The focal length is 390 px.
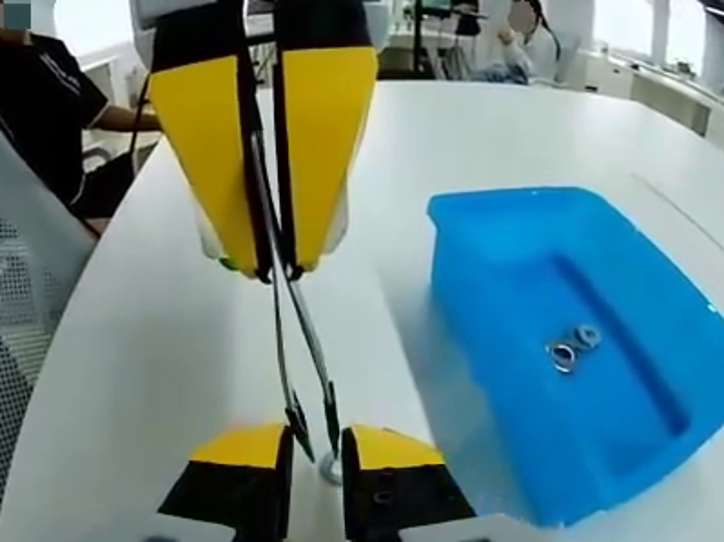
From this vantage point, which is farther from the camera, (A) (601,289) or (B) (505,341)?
(A) (601,289)

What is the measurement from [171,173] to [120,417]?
0.284 meters

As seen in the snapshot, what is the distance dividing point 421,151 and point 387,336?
25.9cm

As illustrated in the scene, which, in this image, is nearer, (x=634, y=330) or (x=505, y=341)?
(x=505, y=341)

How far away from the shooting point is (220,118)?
6.9 cm

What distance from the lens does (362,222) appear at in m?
0.277

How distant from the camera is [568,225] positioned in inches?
8.94

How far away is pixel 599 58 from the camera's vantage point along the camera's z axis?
97.24 inches

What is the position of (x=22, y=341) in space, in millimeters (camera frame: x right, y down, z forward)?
(-224, 52, 178)

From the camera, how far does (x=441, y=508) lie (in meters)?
0.067

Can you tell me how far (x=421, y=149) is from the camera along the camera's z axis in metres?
0.394

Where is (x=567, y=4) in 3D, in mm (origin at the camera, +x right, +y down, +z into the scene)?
(2298, -2771, 2919)

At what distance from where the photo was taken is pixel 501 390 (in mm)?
147

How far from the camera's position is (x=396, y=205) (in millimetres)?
298

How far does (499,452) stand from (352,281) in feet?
0.416

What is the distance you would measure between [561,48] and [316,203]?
8.574 ft

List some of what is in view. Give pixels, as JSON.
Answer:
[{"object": "tweezers", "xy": [311, 336]}]

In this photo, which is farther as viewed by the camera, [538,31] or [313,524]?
[538,31]
